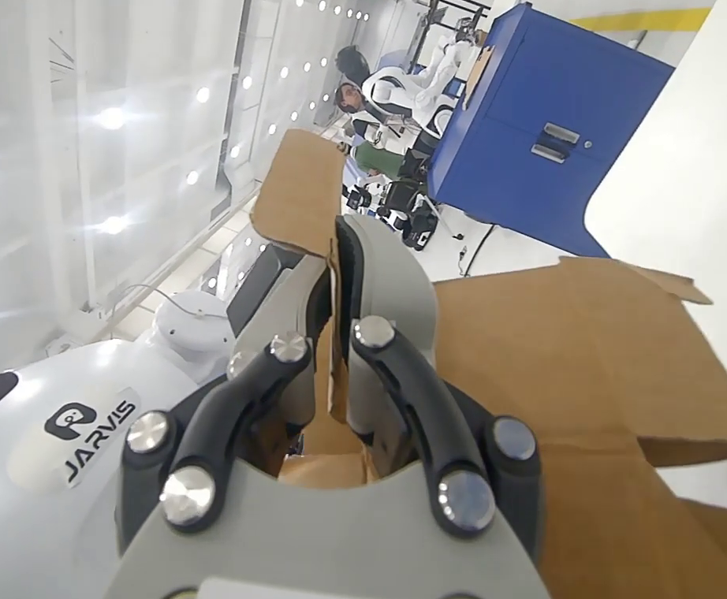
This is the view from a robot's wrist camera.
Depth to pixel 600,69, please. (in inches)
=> 40 in
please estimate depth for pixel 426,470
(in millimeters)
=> 69 mm
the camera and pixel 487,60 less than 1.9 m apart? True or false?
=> true
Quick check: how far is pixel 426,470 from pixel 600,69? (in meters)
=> 1.33 m
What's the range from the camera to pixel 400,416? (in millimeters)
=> 81 mm
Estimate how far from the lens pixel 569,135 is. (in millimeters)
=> 1117 mm
